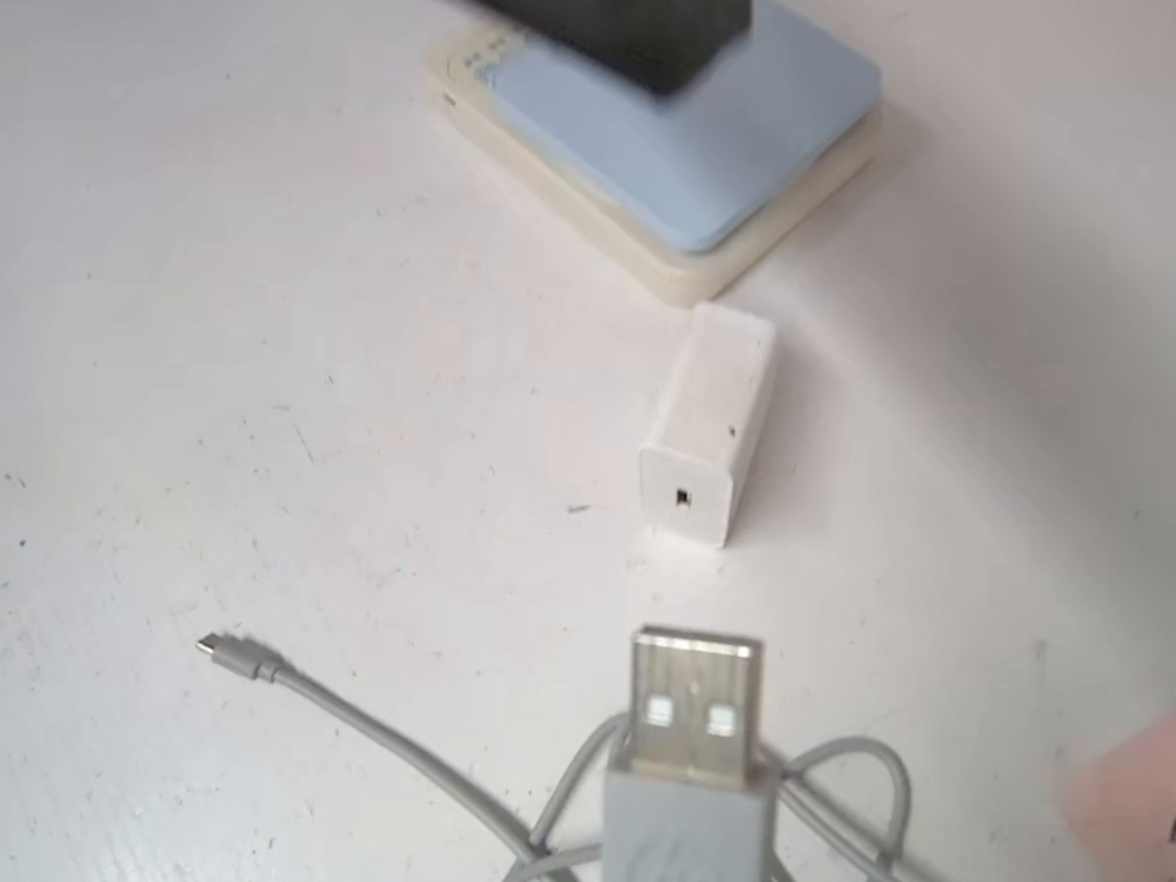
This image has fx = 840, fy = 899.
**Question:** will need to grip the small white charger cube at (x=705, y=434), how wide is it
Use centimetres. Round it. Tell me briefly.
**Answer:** Just about 3 cm.

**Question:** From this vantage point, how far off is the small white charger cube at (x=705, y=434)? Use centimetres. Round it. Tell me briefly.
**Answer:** Depth: 26 cm.

